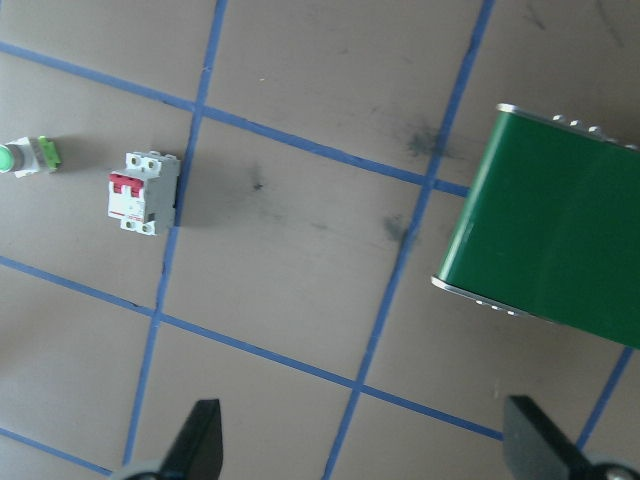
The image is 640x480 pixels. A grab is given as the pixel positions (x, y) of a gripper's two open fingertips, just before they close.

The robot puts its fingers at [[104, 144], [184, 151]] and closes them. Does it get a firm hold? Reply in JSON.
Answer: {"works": false, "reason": "slips"}

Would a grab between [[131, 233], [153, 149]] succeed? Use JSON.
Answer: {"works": true}

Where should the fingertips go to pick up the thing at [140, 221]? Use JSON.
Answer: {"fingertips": [[108, 189], [177, 199]]}

